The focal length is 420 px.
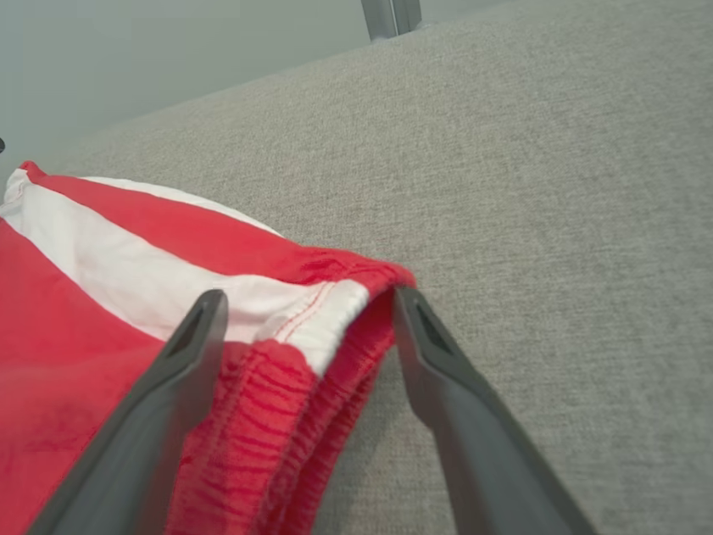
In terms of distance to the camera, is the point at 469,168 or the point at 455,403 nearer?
the point at 455,403

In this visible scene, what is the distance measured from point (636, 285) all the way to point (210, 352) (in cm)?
12.0

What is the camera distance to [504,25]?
0.26 metres

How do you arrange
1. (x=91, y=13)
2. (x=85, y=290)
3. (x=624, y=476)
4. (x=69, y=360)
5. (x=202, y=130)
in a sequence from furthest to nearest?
(x=91, y=13) → (x=202, y=130) → (x=85, y=290) → (x=69, y=360) → (x=624, y=476)

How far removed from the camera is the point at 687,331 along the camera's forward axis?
121 mm

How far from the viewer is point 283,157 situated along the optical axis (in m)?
0.22

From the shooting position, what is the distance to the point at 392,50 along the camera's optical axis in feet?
0.92

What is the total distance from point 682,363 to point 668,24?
180 millimetres

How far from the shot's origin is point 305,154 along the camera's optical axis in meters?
0.21

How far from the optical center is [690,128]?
0.16m

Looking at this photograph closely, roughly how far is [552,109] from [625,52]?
53mm

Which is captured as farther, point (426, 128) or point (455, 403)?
point (426, 128)

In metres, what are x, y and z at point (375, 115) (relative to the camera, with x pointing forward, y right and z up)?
(0.220, 0.010, 0.079)

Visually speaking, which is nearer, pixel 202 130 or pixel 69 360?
pixel 69 360

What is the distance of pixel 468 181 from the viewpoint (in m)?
0.17

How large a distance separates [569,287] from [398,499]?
0.08m

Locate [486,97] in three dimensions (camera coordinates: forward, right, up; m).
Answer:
(0.204, 0.060, 0.079)

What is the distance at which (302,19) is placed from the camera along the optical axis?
562 millimetres

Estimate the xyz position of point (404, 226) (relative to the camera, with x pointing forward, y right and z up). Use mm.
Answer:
(164, 18, 16)

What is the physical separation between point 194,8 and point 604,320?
2.069 ft

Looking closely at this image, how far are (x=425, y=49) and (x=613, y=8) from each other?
3.89 inches

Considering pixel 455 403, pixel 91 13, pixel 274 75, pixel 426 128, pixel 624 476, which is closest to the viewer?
pixel 455 403

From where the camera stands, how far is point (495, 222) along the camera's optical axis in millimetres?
156
